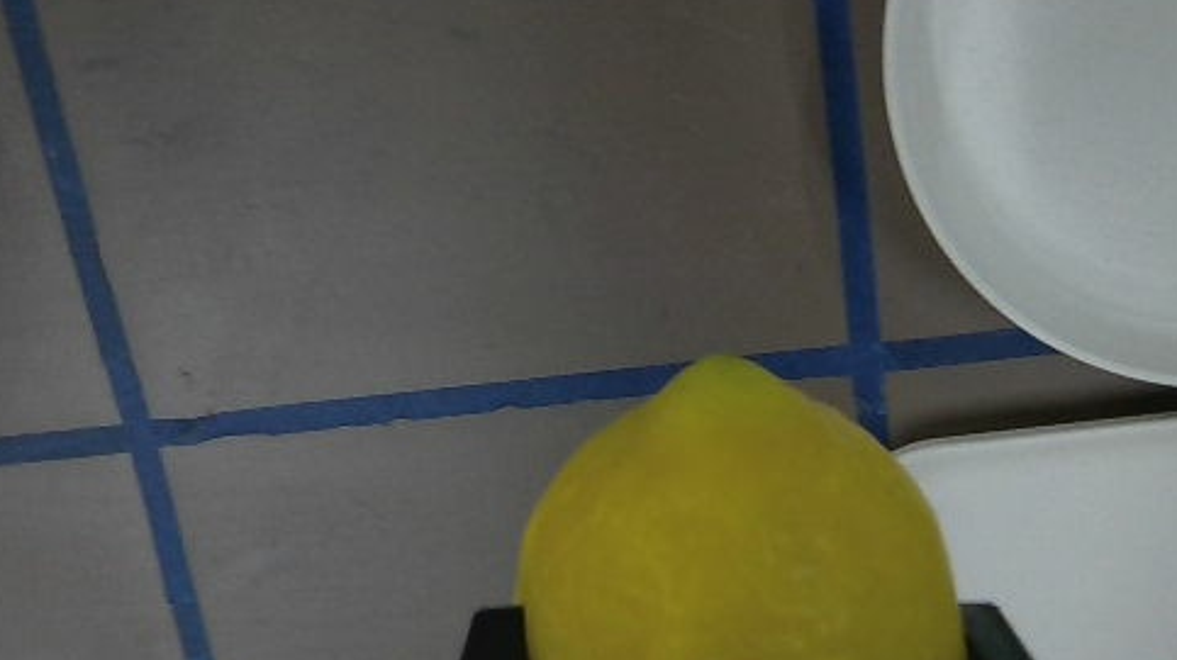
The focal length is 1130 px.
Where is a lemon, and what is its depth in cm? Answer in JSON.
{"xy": [746, 646], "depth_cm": 13.1}
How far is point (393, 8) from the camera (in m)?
0.331
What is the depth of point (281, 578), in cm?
38.3
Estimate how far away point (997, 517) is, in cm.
36.5
